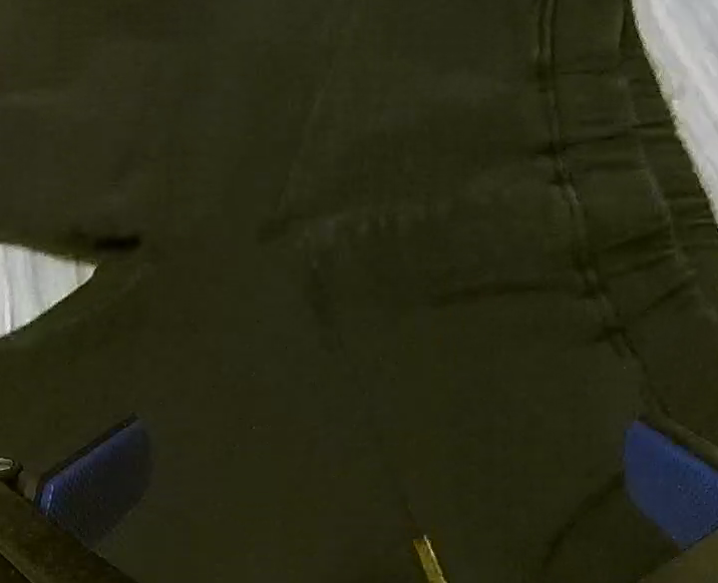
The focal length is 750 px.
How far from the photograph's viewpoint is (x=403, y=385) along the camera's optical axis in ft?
1.091

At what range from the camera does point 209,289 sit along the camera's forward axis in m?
0.361

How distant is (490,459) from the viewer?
12.39 inches

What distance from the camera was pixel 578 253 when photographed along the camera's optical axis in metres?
0.337

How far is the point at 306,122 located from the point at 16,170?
0.625 ft

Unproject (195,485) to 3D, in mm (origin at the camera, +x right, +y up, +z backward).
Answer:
(-76, -90, -332)

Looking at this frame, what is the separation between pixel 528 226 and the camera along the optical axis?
0.346 meters

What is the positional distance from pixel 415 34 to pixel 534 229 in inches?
5.67

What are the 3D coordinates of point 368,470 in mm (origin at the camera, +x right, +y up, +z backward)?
(4, -79, -324)

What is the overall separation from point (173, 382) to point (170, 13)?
9.77 inches

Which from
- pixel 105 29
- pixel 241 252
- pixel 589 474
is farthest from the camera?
pixel 105 29

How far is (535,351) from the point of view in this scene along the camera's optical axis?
1.069 feet

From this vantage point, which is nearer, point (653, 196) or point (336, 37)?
point (653, 196)

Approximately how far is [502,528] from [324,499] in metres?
0.079

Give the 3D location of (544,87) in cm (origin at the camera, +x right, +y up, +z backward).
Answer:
(9.9, 10.9, -38.3)

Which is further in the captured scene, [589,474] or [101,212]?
[101,212]

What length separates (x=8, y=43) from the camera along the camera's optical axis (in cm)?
47.5

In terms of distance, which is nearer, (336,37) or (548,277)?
(548,277)

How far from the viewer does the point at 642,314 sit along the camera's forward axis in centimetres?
31.9

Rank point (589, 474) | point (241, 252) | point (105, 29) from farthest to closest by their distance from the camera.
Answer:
point (105, 29) → point (241, 252) → point (589, 474)

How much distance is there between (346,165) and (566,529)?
20.7 cm

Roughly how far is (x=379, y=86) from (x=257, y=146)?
7.4 centimetres

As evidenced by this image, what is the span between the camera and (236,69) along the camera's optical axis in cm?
42.4
